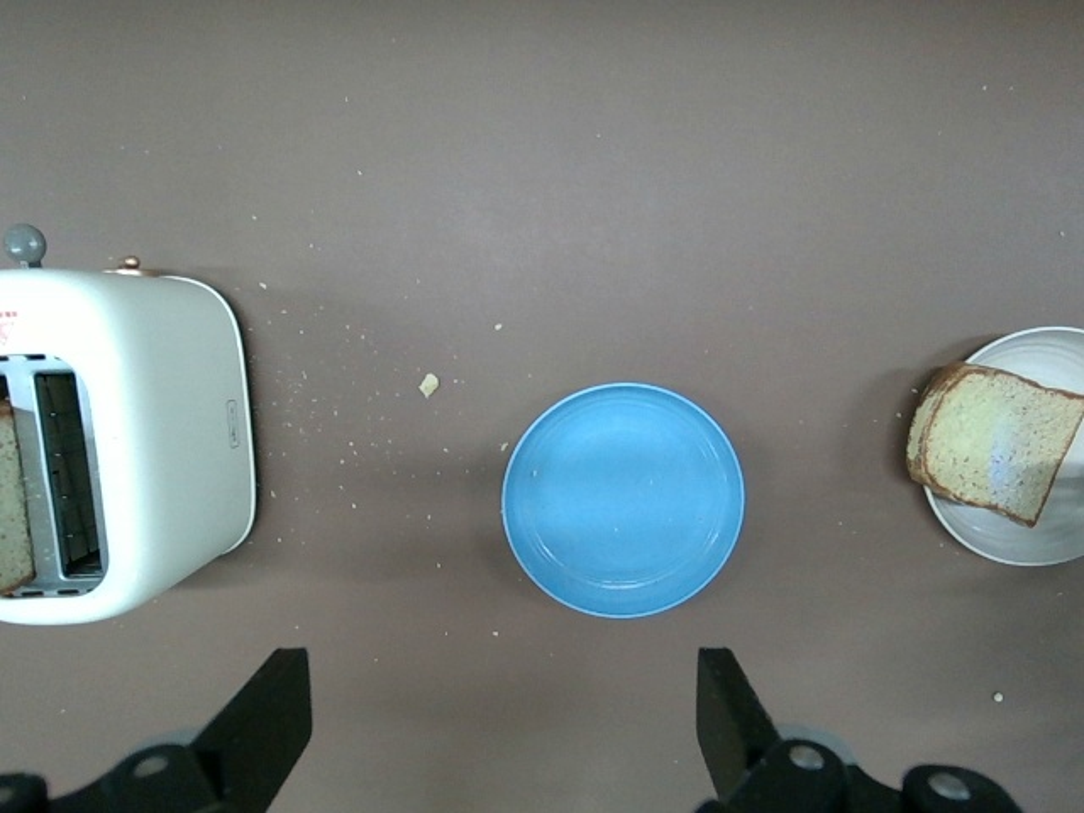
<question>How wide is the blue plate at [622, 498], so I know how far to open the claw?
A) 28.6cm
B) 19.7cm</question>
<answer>B</answer>
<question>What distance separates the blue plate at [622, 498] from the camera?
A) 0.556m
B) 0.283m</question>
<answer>A</answer>
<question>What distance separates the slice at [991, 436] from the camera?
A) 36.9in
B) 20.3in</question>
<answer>B</answer>
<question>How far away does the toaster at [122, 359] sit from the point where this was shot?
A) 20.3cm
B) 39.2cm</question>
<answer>B</answer>
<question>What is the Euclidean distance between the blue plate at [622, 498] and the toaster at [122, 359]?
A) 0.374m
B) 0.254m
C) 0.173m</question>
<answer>A</answer>
